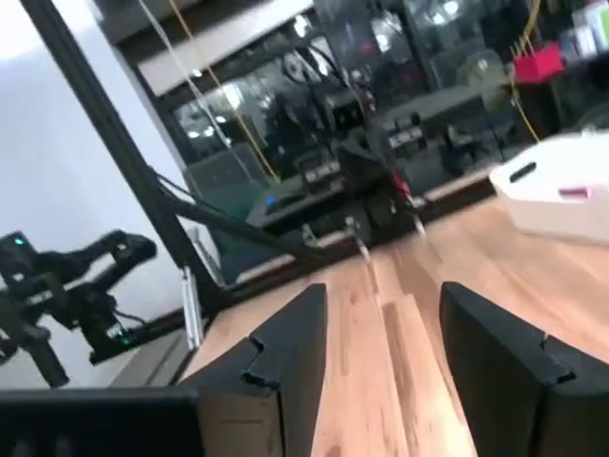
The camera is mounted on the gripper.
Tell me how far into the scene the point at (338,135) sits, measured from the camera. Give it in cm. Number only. 57.5
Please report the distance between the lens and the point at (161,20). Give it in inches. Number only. 117.7
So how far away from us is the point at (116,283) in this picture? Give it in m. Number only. 0.842
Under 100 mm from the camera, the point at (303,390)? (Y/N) Y
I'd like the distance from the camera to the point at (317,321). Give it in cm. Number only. 8.6
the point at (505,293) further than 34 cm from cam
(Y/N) Y
